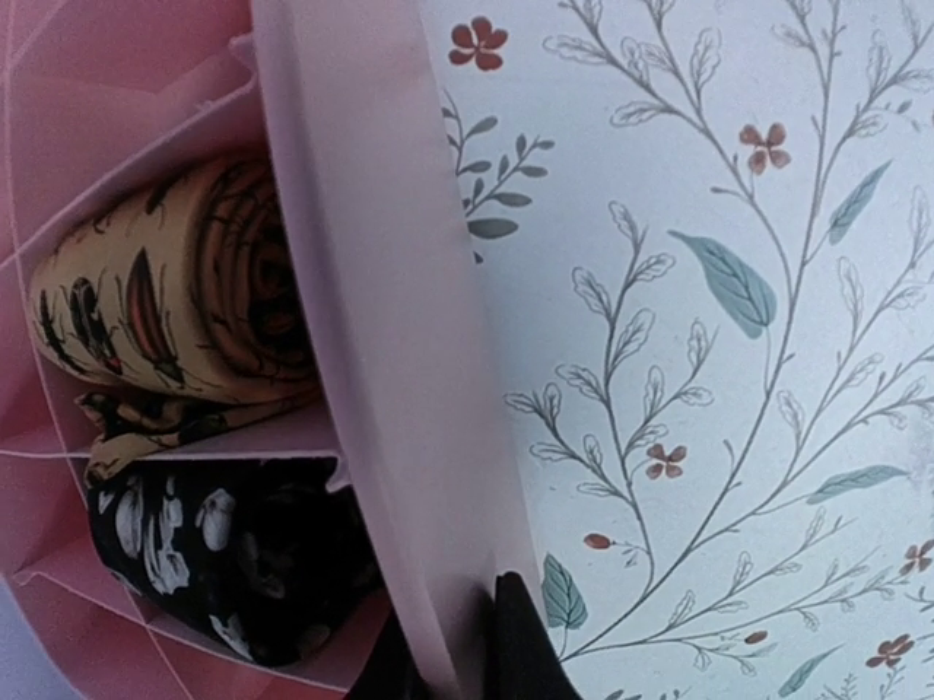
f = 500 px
1. At what distance from the camera does the black floral roll appear (cm)? A rough figure will do.
Approximately 8cm.
2. To grab the black floral roll, do I steer left or right?
Left.
